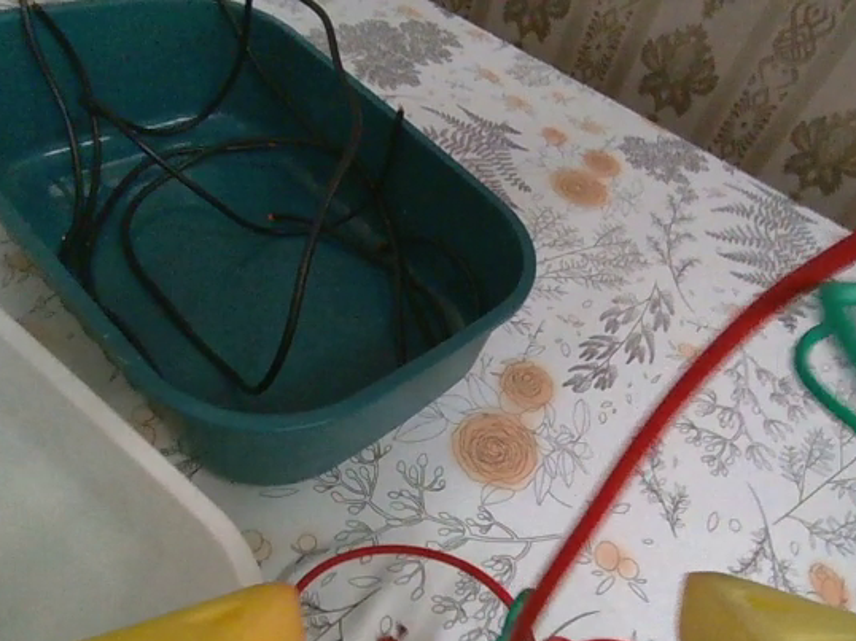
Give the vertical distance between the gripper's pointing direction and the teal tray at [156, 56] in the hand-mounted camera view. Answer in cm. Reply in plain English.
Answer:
Should be 8.5 cm up.
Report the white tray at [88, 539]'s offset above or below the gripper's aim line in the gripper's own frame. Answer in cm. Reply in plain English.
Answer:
Shift 6.5 cm down.
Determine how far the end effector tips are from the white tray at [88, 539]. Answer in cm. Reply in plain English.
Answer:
It's 17.5 cm.
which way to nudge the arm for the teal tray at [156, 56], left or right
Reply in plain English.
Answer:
The answer is left.
